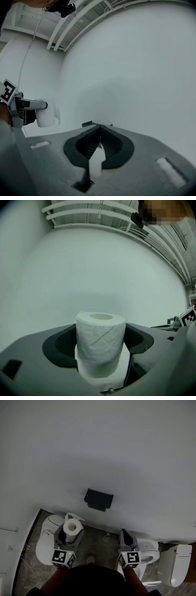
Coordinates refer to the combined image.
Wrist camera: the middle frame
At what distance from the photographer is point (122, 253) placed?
0.564 meters

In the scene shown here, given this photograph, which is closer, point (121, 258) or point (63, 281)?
point (63, 281)

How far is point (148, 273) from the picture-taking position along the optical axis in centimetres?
57.3

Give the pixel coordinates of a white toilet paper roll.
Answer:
[100,347]

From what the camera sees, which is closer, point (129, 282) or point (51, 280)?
point (51, 280)

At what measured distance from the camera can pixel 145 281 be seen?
0.529m

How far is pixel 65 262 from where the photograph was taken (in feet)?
1.427

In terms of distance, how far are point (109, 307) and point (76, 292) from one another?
10.18 inches

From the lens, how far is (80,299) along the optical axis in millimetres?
395

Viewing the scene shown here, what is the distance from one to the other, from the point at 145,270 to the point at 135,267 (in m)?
0.198

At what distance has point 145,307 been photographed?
0.464 meters

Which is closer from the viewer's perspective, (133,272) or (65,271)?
(65,271)

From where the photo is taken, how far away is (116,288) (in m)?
0.451

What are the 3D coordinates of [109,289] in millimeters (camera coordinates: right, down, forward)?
(91, -67, 441)

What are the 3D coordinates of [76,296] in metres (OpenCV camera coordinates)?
(-0.155, -0.009, 0.394)

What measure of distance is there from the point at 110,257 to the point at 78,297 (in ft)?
1.659

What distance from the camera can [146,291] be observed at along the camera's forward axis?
505 mm

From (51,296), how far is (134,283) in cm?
72.0
